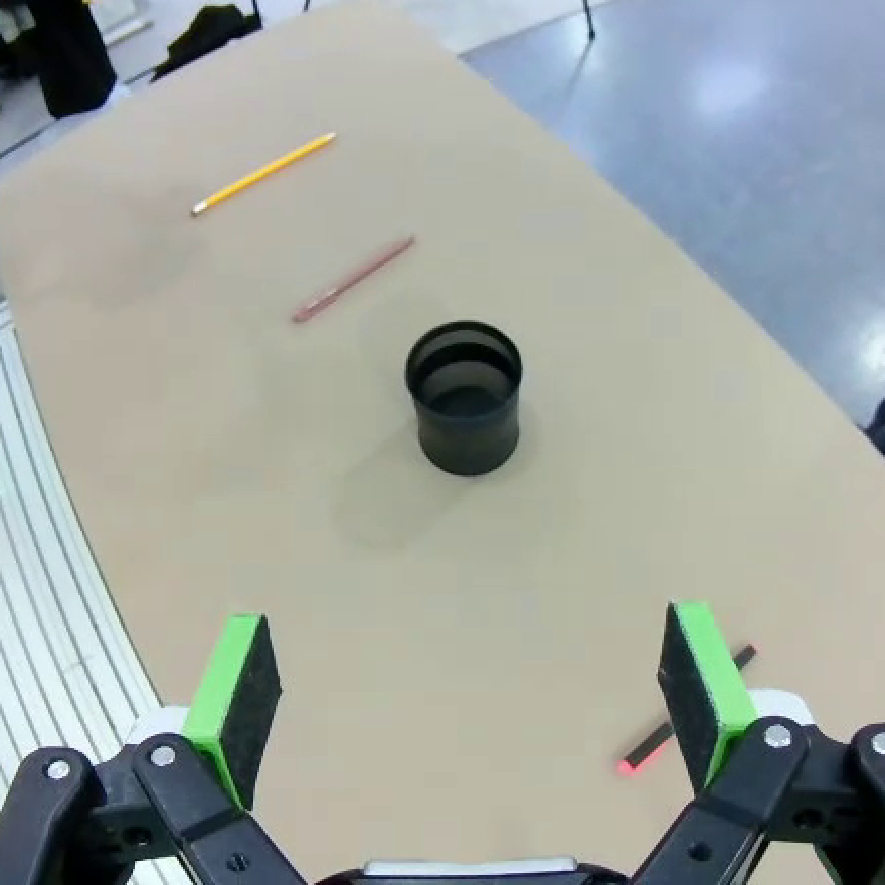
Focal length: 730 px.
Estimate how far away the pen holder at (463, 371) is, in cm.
56.1
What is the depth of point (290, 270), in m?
0.688
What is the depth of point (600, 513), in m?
0.561
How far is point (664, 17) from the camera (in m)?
2.408
